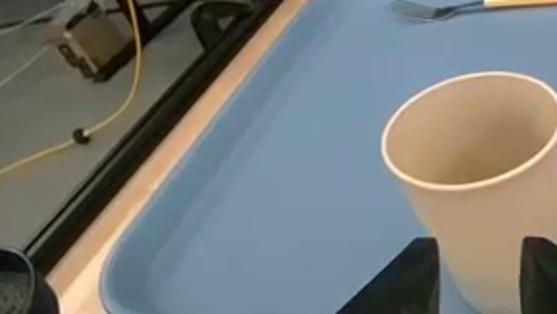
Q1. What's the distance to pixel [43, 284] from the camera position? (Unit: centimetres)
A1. 34.0 centimetres

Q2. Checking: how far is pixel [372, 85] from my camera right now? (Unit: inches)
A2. 21.7 inches

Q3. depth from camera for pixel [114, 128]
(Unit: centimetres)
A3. 305.8 centimetres

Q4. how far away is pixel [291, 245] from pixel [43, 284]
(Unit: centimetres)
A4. 15.3 centimetres

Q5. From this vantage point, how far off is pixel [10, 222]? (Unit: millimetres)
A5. 2714 millimetres

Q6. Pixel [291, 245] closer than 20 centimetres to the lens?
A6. Nope

